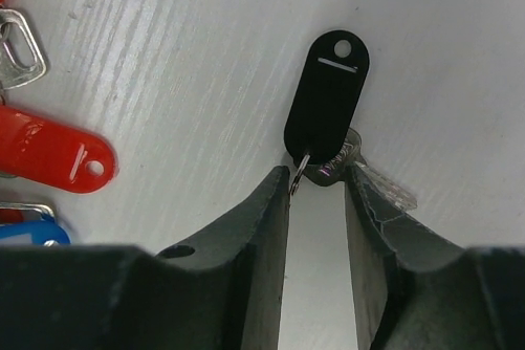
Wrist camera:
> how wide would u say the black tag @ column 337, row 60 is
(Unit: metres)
Somewhere near 0.022 meters.
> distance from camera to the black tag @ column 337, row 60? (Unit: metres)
I'd estimate 0.144 meters.
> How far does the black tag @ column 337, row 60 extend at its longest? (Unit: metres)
Around 0.045 meters long.
